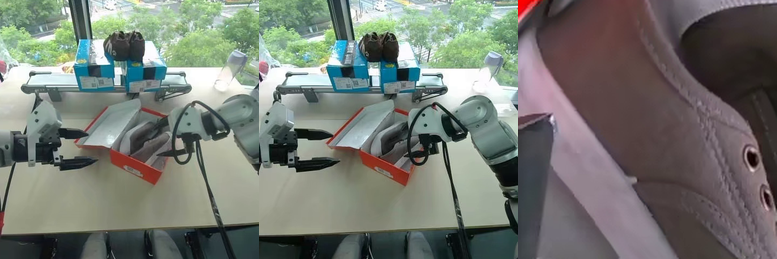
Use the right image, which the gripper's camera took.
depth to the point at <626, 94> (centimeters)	12.9
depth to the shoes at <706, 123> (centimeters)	12.5
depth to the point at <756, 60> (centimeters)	15.9
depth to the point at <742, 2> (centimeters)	15.3
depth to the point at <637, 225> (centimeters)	12.9
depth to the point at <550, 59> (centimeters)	13.6
